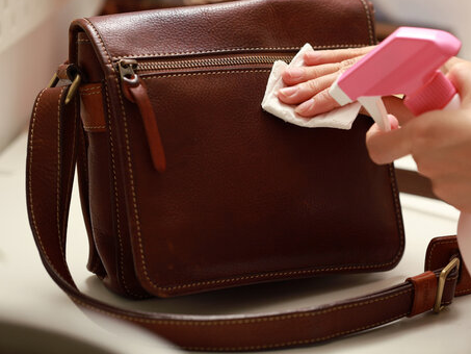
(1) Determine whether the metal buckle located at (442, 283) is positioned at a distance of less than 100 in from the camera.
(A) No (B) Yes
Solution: B
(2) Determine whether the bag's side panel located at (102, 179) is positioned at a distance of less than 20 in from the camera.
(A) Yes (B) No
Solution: B
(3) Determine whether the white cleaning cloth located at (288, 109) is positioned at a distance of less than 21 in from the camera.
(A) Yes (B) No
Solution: B
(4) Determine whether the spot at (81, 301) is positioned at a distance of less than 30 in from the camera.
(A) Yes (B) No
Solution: B
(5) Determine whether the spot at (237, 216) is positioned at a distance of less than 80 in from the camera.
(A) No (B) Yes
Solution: B
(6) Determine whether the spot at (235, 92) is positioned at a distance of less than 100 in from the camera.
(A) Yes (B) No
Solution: A
